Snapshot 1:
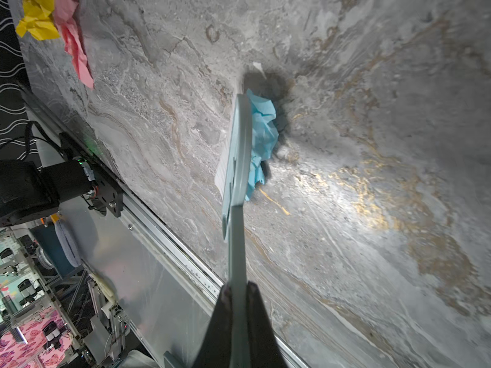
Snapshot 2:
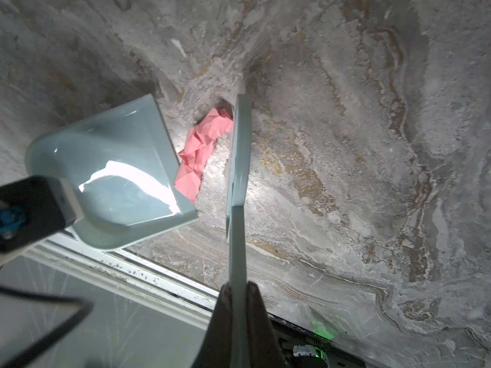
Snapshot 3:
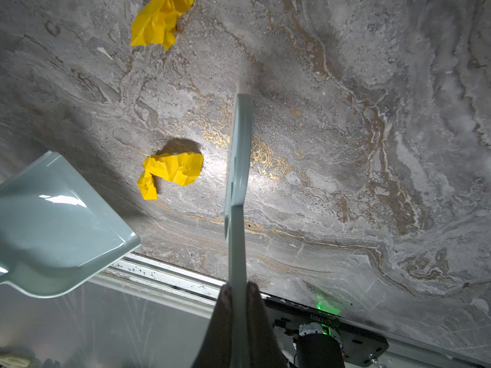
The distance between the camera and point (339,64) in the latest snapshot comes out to 0.17 m.
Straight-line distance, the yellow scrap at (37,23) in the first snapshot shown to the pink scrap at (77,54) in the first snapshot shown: 0.08 m.
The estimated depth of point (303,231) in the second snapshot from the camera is 0.24 m.
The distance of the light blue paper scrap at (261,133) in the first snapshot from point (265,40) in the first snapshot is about 0.06 m.
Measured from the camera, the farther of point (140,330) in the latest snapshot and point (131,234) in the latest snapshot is point (140,330) in the latest snapshot.
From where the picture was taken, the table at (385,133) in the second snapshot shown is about 0.19 m away.
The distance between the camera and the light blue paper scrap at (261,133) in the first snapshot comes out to 0.15 m.
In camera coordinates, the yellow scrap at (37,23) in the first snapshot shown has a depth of 0.28 m.
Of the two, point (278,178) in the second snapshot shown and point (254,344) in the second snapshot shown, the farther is point (278,178) in the second snapshot shown.
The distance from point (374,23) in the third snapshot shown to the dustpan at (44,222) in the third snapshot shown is 0.36 m.
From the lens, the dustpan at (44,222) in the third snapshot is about 0.22 m away.
